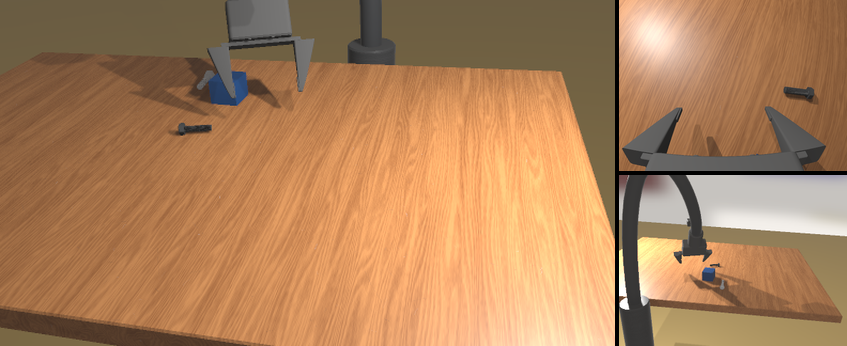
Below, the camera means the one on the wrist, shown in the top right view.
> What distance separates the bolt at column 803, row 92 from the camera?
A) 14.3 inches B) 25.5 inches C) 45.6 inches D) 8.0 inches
D
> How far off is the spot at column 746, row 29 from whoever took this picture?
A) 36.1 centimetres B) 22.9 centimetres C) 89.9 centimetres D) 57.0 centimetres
B
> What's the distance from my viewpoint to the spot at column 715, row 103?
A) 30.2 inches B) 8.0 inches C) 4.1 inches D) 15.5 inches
B
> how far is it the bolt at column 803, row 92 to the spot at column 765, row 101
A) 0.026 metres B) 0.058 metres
B
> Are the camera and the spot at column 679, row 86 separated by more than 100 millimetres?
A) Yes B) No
A
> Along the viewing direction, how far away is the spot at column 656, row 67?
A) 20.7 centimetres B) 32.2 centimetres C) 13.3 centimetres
A
